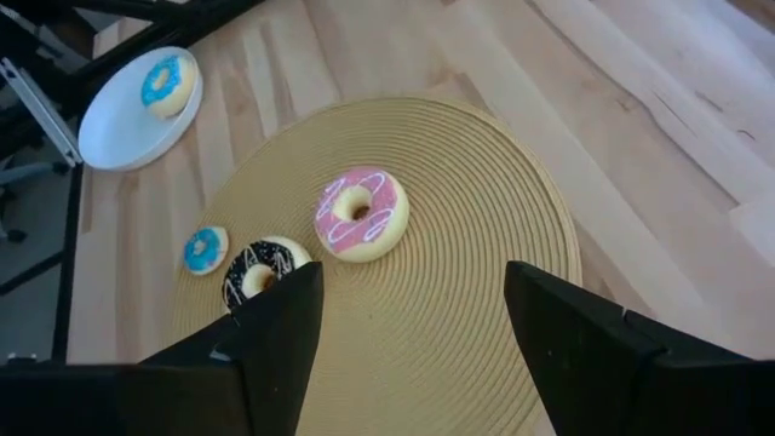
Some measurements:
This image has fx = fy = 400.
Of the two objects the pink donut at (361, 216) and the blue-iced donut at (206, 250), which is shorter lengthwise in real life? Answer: blue-iced donut
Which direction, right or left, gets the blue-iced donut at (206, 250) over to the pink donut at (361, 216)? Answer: right
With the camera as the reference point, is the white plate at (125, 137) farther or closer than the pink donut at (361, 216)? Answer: farther
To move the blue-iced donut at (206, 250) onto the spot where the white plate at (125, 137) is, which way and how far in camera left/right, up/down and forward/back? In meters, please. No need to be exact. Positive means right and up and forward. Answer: (-0.17, +0.14, +0.14)
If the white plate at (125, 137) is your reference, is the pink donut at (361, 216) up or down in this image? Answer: down
